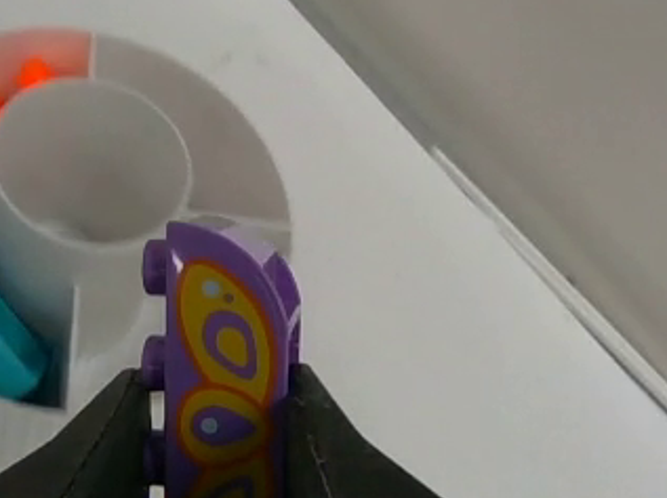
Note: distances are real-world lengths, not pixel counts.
- Pixel (173, 265) to pixel (57, 190), how far? Round it.
- 0.17 m
- Is the distance from the camera to pixel (640, 459) smaller than the distance from the camera to pixel (173, 265)?
- no
- Pixel (522, 444) vs pixel (57, 190), which is nearer the lens?
- pixel (57, 190)
- At what distance from the camera does pixel (617, 148) appear? Round it.
- 0.43 m
- Can you tell how far pixel (383, 68) is from the camera? Round it.
- 0.50 m
- Compute the depth of pixel (604, 97) in camera coordinates. Round it.
- 0.42 m
